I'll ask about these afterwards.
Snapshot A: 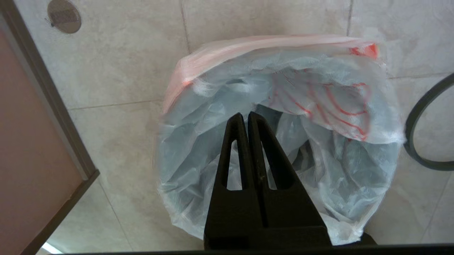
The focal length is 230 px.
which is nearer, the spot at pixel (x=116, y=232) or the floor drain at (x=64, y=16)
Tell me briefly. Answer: the floor drain at (x=64, y=16)
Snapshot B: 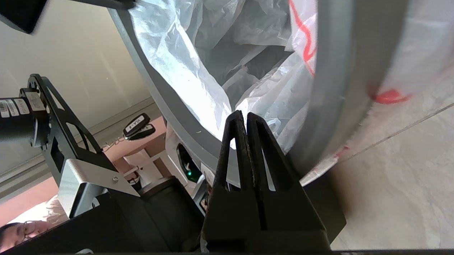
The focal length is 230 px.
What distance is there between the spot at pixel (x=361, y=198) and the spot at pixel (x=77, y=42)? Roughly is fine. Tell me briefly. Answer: Straight line: 43 in.
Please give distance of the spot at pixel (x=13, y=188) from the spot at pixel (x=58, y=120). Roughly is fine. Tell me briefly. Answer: The distance is about 27 in.
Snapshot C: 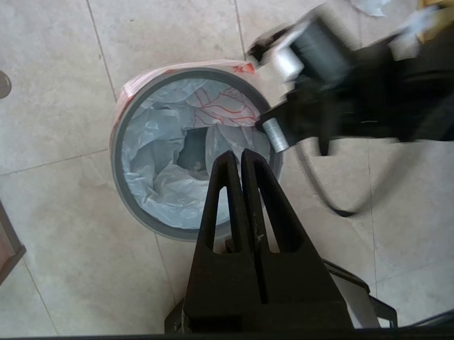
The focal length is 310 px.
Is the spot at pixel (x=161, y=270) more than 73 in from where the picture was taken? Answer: no
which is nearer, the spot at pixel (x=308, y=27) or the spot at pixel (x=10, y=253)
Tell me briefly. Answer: The spot at pixel (x=308, y=27), it seems.
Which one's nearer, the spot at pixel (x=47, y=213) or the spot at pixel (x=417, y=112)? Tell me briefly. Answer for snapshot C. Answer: The spot at pixel (x=417, y=112).
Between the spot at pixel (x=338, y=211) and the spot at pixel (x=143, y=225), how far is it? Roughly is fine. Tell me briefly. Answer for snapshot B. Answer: Approximately 17 in.
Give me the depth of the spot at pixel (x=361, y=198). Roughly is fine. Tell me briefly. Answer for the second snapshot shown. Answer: 19 in, roughly.
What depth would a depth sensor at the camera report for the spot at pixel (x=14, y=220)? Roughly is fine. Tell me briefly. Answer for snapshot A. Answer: Roughly 16 in from the viewpoint.
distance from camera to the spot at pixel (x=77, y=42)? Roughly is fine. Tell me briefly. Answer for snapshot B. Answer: It's 36 in away.
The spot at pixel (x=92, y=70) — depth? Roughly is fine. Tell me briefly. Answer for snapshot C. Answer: Around 25 in.
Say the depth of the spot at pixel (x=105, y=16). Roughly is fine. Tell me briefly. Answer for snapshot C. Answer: The depth is 25 in.
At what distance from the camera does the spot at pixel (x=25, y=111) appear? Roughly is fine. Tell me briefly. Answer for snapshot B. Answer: 16 in, roughly.
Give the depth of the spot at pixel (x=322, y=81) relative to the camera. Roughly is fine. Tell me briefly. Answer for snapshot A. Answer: Depth: 9 in.
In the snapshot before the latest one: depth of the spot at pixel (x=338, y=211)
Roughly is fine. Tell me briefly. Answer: About 22 in from the camera.
